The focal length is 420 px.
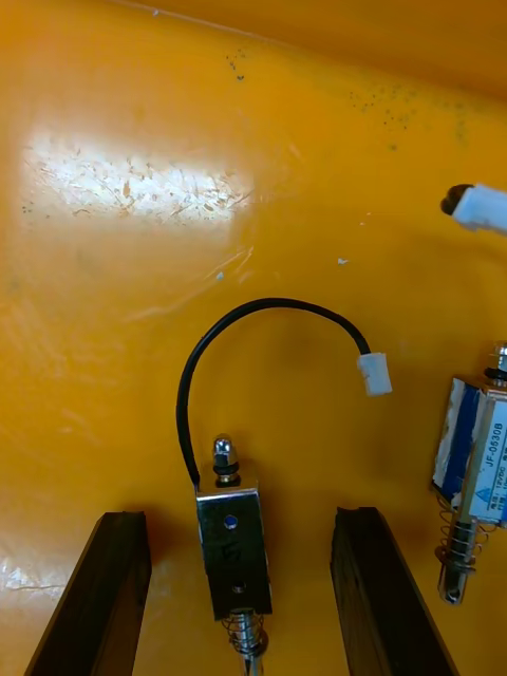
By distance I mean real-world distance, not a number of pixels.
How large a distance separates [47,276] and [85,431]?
3.9 centimetres

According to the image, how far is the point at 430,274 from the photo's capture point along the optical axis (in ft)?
0.323

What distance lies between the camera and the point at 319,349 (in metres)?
0.100

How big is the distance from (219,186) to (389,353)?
5.7cm

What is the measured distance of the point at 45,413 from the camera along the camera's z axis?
10.2 cm

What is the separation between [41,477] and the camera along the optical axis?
10.4cm

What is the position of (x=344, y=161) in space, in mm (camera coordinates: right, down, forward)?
(24, -39, 96)

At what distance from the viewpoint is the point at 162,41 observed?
95 millimetres

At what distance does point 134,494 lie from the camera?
104mm

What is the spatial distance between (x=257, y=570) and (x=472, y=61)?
0.121 meters

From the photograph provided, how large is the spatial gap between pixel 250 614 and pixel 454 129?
12.1 centimetres

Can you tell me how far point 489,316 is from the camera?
0.099 metres

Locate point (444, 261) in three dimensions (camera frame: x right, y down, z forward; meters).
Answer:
(0.048, -0.016, 0.098)

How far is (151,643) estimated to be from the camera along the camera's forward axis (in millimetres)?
108

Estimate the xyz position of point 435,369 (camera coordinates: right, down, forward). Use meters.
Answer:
(0.047, 0.010, 0.100)

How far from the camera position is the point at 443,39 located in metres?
0.086

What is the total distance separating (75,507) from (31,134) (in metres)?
0.092

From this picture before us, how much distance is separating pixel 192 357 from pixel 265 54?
0.236 feet
